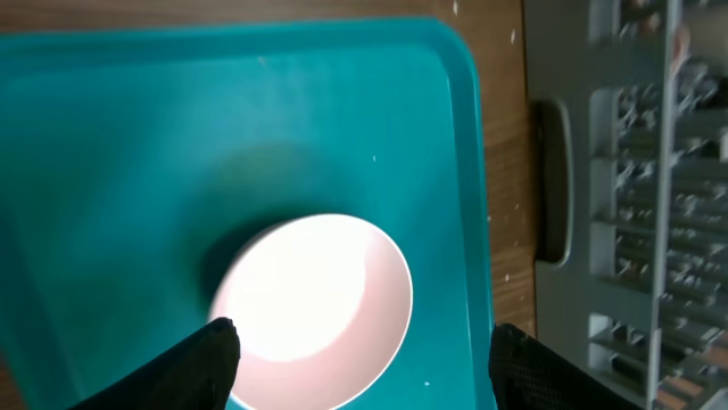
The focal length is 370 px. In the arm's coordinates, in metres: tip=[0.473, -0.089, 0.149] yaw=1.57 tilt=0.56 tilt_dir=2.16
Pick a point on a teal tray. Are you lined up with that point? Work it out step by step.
Teal tray: at (190, 136)
Where the gripper would land: (260, 236)
Gap right in the image ~ -0.031 m
Gap up in the image ~ 0.054 m
Image right, in the arm's axes = (cos(yaw), sin(yaw)) = (cos(1.57), sin(1.57)) = (0.001, 1.000)
Image up, in the arm's axes = (-sin(yaw), cos(yaw)) = (-1.000, 0.001)
Move = gap right * image right + gap up * image up = -0.031 * (0.001, 1.000) + 0.054 * (-1.000, 0.001) = (-0.054, -0.031) m
New position = tip + move = (0.473, -0.089) + (-0.054, -0.031) = (0.419, -0.120) m
Distance to move = sqrt((-0.054)**2 + (-0.031)**2) = 0.062 m
Lined up (within 0.02 m)? 0.062 >= 0.02, so no
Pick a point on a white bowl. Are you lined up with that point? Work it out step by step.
White bowl: at (314, 295)
Where the gripper would land: (260, 236)
Gap right in the image ~ 0.038 m
Gap up in the image ~ -0.049 m
Image right, in the arm's axes = (cos(yaw), sin(yaw)) = (cos(1.57), sin(1.57)) = (0.001, 1.000)
Image up, in the arm's axes = (-sin(yaw), cos(yaw)) = (-1.000, 0.001)
Move = gap right * image right + gap up * image up = 0.038 * (0.001, 1.000) + (-0.049) * (-1.000, 0.001) = (0.049, 0.038) m
New position = tip + move = (0.473, -0.089) + (0.049, 0.038) = (0.522, -0.051) m
Distance to move = sqrt(0.049**2 + 0.038**2) = 0.062 m
Lined up (within 0.02 m)? 0.062 >= 0.02, so no
